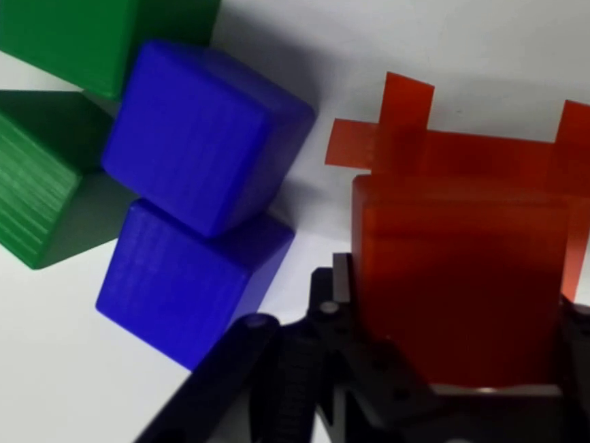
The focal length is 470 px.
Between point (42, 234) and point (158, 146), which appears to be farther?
point (42, 234)

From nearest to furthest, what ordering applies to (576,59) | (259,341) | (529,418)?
(529,418) → (259,341) → (576,59)

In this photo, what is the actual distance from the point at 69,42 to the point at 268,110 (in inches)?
2.72

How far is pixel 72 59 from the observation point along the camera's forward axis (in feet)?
0.51

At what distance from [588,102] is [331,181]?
0.10 m

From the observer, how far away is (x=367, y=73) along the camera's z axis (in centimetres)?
17.5

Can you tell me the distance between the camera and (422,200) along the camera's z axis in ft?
0.37

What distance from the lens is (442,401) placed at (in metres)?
0.08

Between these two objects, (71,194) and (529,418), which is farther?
(71,194)

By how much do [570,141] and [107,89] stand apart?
0.518 feet

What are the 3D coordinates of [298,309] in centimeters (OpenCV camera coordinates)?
(0.2, 4.0, 21.1)

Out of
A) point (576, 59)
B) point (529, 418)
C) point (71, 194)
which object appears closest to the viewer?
point (529, 418)

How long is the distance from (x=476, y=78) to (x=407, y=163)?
1.54 inches

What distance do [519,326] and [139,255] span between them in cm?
12.5

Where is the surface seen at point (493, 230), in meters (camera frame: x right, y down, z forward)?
(0.049, 0.002, 0.112)

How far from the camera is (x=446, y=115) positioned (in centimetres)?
16.9

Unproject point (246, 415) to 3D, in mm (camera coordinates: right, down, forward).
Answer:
(-10, 41, 99)

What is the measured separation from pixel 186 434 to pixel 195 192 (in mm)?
87

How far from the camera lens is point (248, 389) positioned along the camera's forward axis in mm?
99

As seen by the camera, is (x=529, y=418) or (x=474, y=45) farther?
(x=474, y=45)

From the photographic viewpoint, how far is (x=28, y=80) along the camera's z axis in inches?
8.98

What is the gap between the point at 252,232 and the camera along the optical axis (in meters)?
0.18

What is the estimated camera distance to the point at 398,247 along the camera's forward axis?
116mm
